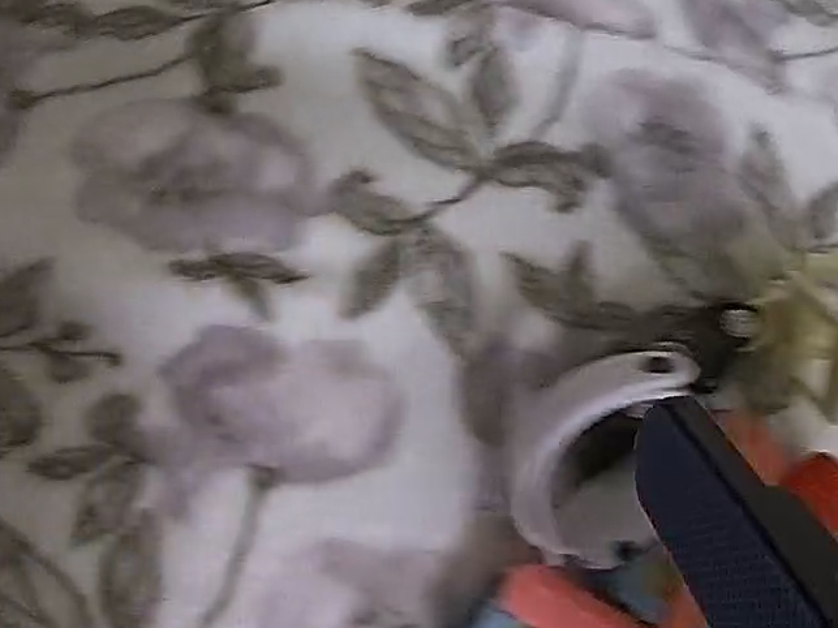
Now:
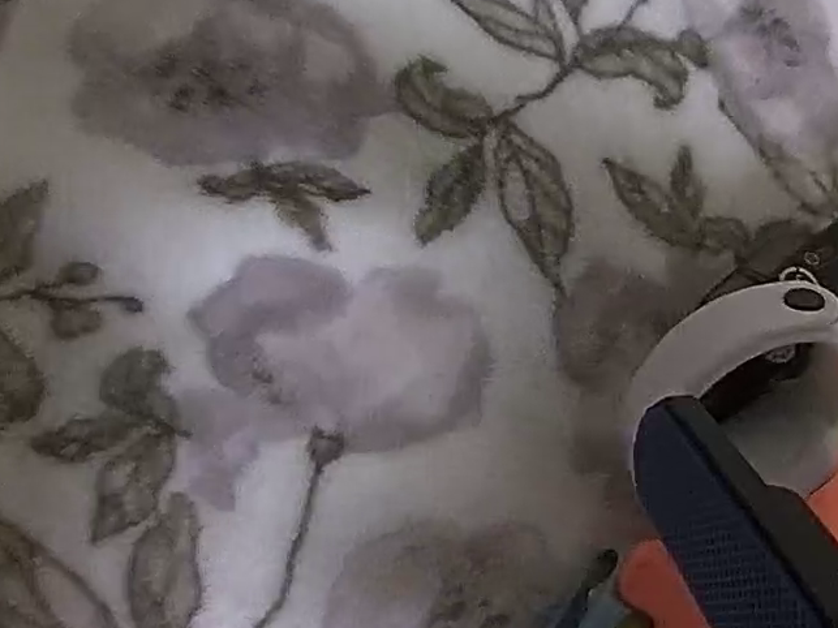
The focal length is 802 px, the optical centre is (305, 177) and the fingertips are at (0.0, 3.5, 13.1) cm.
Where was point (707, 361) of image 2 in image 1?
[575, 420]
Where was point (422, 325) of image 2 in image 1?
[347, 384]
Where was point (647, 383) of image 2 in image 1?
[524, 433]
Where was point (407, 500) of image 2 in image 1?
[330, 525]
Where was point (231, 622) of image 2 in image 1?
[183, 616]
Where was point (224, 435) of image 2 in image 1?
[183, 465]
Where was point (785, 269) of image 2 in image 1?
[655, 345]
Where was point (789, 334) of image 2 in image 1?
[645, 395]
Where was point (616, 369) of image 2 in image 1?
[509, 425]
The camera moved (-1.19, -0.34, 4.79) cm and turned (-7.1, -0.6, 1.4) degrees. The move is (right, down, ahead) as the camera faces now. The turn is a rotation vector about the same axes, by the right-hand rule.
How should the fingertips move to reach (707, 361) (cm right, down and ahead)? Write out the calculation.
In image 1: (575, 420)
Lens distortion: too large to triangulate
Depth by eye ≈ 14.6 cm
Right of the camera ≈ 8.2 cm
Down from the camera ≈ 3.8 cm
From the fingertips = (right, down, depth) - fingertips = (8.2, 3.8, 14.6) - (0.0, 3.5, 13.1) = (8.2, 0.3, 1.5) cm
Between the fingers? no
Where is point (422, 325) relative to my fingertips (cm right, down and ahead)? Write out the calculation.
In image 1: (347, 384)
Lens distortion: small
Corrected for the turn = (347, 384) rotated by (7.1, 0.6, -1.4) degrees = (358, 280)
Parallax in x = 358 - 422 = -64 px
Pixels from centre = 358 - 305 = 53 px
Depth = (focal length · move right - pixels from centre · move ahead) / parallax = (802 · (-1.19) - 53 · 4.79) / (-64) = (-954.38 - 253.87) / (-64) = -1208.25 / (-64) = 18.9 cm
Right of the camera = (x - centre x) · depth / focal length = (422 - 305) · 18.9 / 802 = 2.8 cm
Down from the camera = (y - centre y) · depth / focal length = (325 - 177) · 18.9 / 802 = 3.5 cm
From the fingertips = (right, down, depth) - fingertips = (2.8, 3.5, 18.9) - (0.0, 3.5, 13.1) = (2.8, 0.0, 5.8) cm
Between the fingers? no
